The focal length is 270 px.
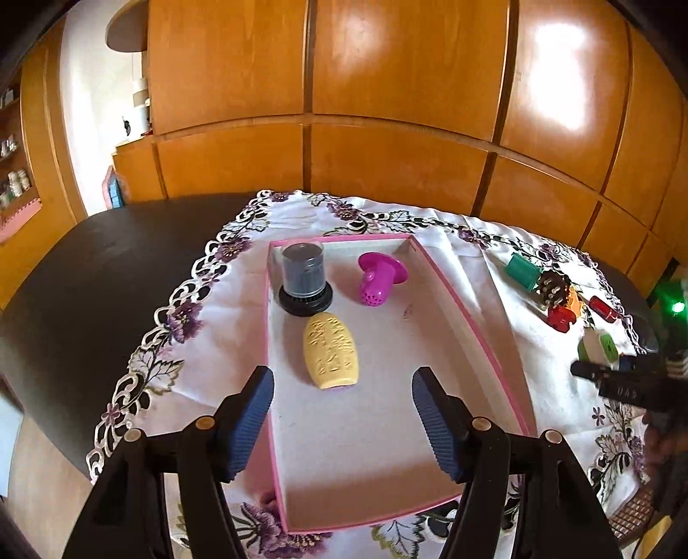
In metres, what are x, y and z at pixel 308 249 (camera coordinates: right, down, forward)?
(-0.031, -0.049, 0.246)

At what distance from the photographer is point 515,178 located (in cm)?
45.0

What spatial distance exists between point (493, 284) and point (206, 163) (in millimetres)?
617

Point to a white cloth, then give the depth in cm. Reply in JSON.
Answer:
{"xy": [469, 262], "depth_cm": 36.3}

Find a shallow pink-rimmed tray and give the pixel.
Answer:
[469,310]

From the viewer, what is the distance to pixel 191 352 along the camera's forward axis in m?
0.230

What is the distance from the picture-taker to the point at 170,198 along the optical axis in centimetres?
52.5

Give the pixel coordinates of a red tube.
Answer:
(603,308)

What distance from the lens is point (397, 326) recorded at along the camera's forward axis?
0.264 meters

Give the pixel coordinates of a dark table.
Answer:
[65, 293]

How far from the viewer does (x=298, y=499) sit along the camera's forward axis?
0.146 meters

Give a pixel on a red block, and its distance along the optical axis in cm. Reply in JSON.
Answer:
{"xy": [561, 318], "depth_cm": 27.2}

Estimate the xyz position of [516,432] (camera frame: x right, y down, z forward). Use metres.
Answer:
(0.141, 0.107, 0.160)

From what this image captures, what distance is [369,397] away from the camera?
208mm

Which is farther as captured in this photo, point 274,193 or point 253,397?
point 274,193

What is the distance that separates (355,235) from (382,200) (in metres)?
0.257

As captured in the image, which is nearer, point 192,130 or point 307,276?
point 307,276

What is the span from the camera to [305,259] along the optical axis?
0.771 feet

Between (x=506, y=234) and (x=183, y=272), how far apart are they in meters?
0.576

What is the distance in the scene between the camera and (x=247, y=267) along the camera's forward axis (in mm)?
322

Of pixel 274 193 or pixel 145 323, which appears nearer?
pixel 145 323

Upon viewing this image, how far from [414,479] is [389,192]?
1.696 feet
